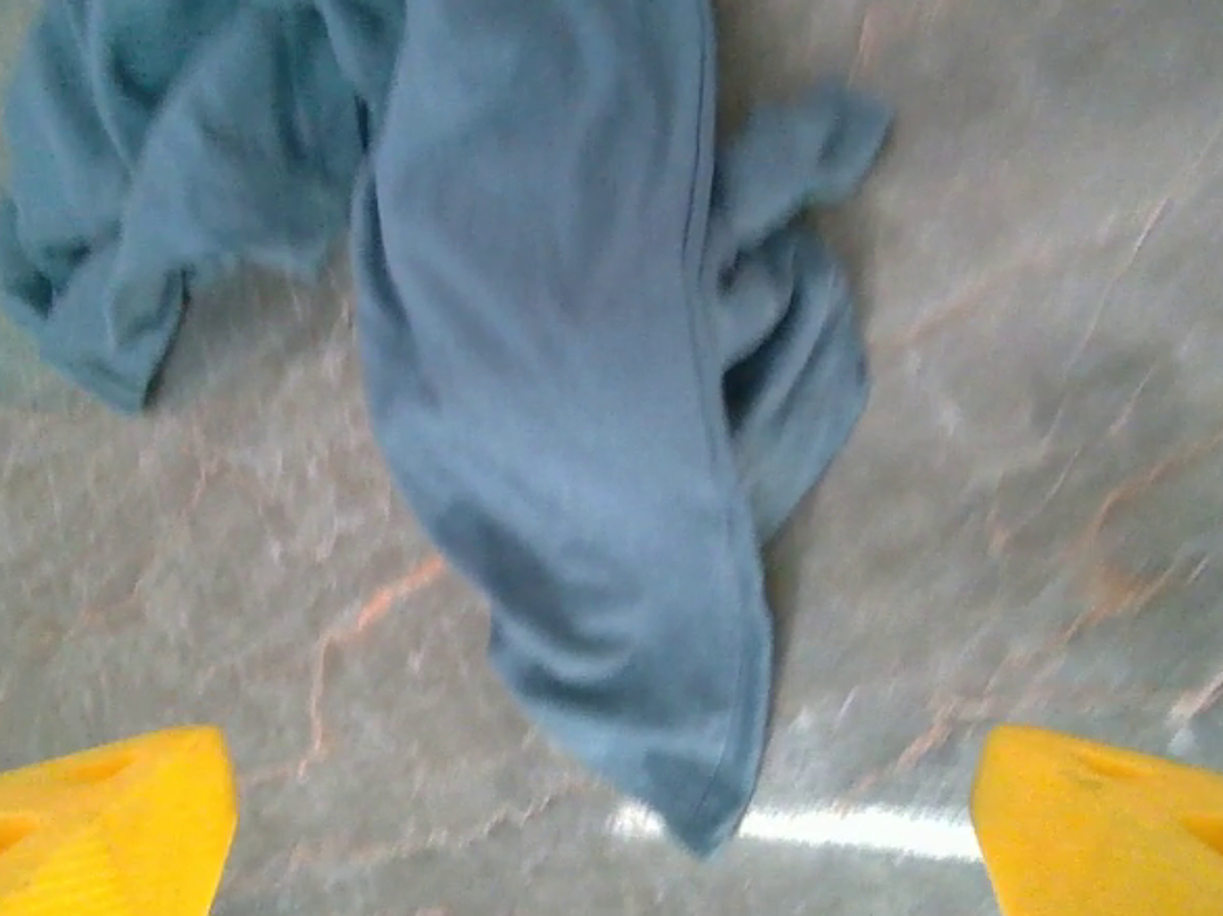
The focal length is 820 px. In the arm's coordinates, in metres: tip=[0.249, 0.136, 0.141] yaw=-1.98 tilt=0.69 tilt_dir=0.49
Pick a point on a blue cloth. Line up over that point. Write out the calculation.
Blue cloth: pixel (612, 343)
Going straight down, the gripper lands at: (880, 577)
Gap right in the picture ≈ -0.045 m
Gap up in the picture ≈ 0.056 m
Picture right, in the arm's axes = (cos(yaw), sin(yaw)) = (cos(-1.98), sin(-1.98)) = (-0.398, -0.917)
Picture up, in the arm's axes = (-sin(yaw), cos(yaw)) = (0.917, -0.398)
Move = gap right × picture right + gap up × picture up = -0.045 × (-0.398, -0.917) + 0.056 × (0.917, -0.398) = (0.069, 0.019) m
Target = tip + move = (0.249, 0.136) + (0.069, 0.019) = (0.318, 0.155) m
Distance to move = √(0.069² + 0.019²) = 0.072 m
Lined up before the move (within 0.02 m)? 0.072 ≥ 0.02, so no
